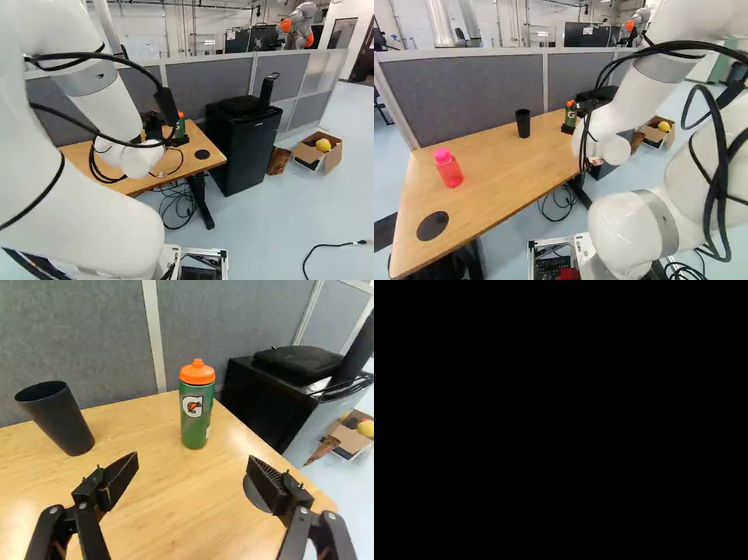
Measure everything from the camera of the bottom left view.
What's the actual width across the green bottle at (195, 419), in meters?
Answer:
0.071 meters
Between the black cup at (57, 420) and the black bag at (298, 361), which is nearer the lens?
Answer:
The black cup, by the look of it.
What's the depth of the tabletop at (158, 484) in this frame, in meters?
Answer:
Close to 0.300 meters.
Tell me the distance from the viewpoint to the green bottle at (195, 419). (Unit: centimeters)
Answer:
The depth is 30.7 centimeters.
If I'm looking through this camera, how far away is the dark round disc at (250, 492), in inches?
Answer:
It's roughly 11.4 inches from the lens.
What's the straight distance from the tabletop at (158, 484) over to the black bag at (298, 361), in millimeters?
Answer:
Best guess: 649 millimeters.
